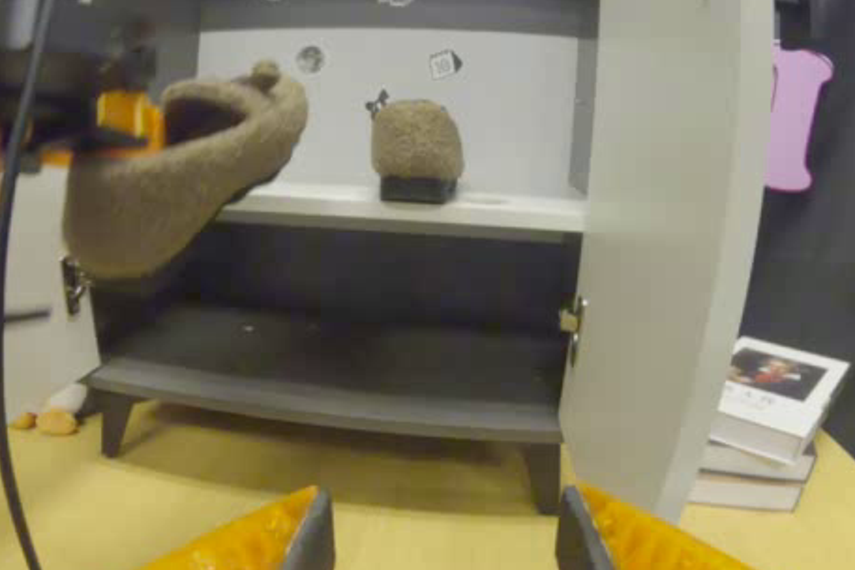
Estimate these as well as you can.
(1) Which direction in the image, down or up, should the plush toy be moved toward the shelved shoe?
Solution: Up
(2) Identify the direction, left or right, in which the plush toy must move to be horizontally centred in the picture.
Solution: Right
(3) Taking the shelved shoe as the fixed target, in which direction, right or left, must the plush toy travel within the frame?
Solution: Right
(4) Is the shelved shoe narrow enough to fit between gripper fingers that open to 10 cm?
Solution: Yes
